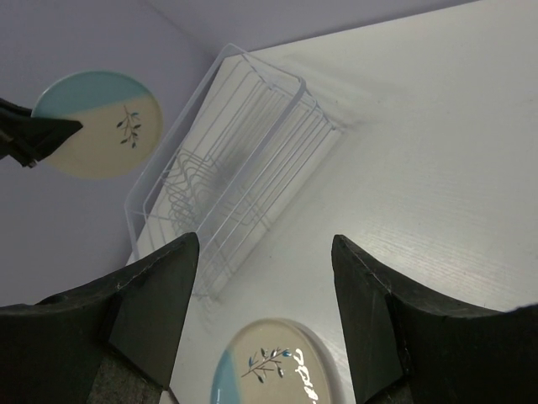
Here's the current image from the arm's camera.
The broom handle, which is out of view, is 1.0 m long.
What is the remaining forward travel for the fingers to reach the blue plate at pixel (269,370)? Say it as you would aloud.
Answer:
two centimetres
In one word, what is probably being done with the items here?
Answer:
Racking
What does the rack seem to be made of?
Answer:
It seems to be made of white coated metal wire.
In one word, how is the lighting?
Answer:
Dim
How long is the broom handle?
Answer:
The broom handle is 1.0 m long.
